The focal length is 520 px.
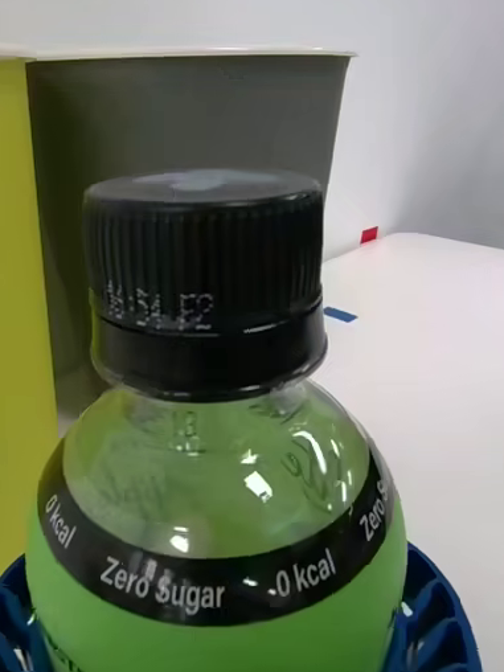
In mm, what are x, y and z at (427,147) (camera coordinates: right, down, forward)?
(257, -276, 784)

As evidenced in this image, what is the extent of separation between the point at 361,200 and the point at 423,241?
0.119 m

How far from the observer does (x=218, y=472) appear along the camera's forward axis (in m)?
0.086

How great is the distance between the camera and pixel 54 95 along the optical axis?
23.3 centimetres

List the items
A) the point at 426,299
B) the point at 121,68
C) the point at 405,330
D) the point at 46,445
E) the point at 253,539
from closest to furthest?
the point at 253,539
the point at 121,68
the point at 46,445
the point at 405,330
the point at 426,299

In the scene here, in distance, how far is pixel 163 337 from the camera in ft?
0.258

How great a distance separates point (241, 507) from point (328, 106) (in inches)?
10.09

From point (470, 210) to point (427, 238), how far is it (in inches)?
10.40

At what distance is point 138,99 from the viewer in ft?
0.749

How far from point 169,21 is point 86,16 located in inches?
2.97

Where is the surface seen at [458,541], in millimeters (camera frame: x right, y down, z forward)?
(108, 108, 272)

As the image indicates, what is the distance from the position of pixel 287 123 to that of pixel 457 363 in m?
0.267

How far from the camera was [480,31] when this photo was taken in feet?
2.574

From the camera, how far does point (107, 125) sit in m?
0.235

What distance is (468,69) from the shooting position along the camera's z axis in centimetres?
79.6

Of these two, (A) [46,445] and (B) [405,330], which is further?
(B) [405,330]

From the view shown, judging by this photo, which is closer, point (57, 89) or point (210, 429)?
point (210, 429)

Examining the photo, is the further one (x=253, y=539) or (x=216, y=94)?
(x=216, y=94)

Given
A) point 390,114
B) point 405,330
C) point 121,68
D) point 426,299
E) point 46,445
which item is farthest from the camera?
point 390,114

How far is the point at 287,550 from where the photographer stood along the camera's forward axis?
3.25 inches

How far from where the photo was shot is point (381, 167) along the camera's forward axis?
0.709 meters

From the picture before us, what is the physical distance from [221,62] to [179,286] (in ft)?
0.629

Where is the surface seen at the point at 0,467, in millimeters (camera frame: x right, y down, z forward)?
(-106, 56, 212)
